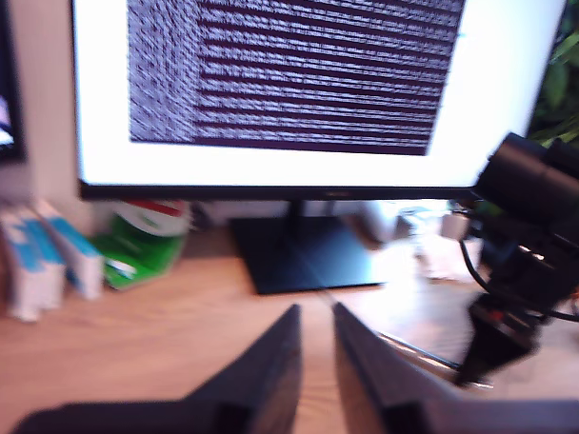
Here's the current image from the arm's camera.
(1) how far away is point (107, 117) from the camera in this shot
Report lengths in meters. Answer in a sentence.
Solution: The range from the camera to point (107, 117) is 0.404m.
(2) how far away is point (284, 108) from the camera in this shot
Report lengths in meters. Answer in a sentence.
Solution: The range from the camera to point (284, 108) is 0.454m.
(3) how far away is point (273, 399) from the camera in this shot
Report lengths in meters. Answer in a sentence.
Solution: The range from the camera to point (273, 399) is 0.088m.
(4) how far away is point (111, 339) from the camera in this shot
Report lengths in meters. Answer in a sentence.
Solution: The range from the camera to point (111, 339) is 0.413m.
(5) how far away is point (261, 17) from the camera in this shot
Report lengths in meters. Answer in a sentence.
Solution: The range from the camera to point (261, 17) is 0.411m.
